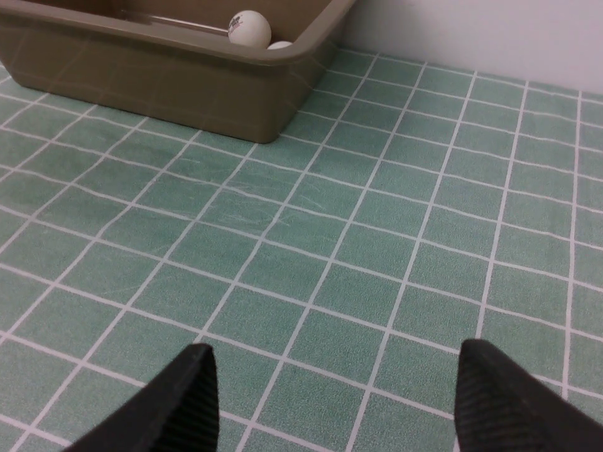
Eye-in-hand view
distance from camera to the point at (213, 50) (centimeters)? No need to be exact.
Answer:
About 37 cm.
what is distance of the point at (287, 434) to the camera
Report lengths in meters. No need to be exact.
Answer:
Maybe 0.27 m.
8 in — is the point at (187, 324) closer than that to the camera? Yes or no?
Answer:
no
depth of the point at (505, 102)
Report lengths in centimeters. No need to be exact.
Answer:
I'd estimate 50 cm.
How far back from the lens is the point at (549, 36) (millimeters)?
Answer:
Approximately 487 mm.
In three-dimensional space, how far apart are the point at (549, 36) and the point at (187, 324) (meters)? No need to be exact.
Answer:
Estimated: 0.39 m.
